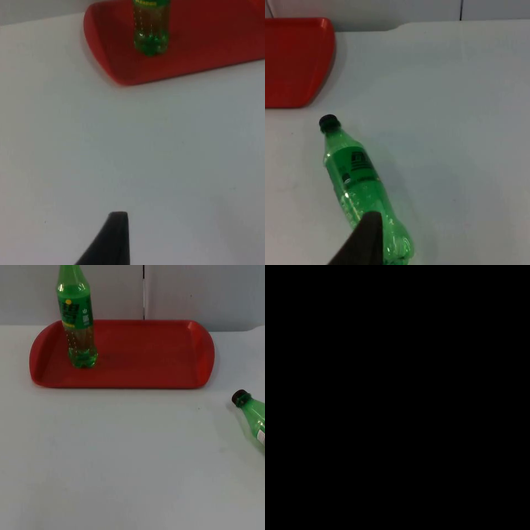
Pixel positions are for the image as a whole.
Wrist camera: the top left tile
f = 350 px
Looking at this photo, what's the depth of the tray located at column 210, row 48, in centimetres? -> 63.6 cm
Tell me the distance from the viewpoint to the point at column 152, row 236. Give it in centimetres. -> 41.5 cm
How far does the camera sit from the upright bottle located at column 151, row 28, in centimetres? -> 59.1 cm
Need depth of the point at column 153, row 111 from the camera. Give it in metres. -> 0.546 m
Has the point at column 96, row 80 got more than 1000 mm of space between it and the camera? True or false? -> False
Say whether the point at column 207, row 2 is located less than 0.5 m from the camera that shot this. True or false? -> False
